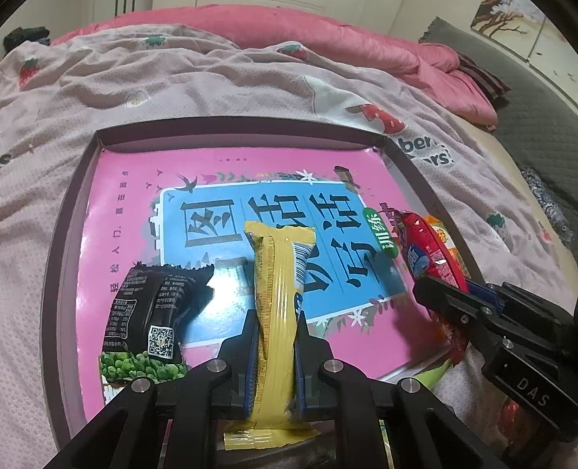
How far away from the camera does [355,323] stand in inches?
5.75

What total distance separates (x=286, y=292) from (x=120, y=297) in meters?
0.083

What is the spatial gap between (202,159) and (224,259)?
0.098 m

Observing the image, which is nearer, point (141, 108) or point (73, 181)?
point (73, 181)

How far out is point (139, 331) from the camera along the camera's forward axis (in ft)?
0.284

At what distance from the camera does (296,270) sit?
0.112 metres

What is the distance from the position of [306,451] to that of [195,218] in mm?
159

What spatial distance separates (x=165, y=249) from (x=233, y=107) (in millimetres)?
194

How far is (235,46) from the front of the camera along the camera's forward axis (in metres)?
0.411

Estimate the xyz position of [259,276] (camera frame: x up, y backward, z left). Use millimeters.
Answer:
(-19, -110, 13)

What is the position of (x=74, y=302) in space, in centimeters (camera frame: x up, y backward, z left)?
(-3.6, -9.8, 12.2)

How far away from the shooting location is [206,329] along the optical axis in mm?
121

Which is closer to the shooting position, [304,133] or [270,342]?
[270,342]

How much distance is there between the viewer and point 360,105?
30.1 cm

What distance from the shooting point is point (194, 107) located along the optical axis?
0.235 m

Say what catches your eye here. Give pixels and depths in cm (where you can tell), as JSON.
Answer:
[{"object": "yellow snack bar", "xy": [277, 300], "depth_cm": 10.1}, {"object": "tray", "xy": [61, 235]}]

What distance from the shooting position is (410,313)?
0.533ft
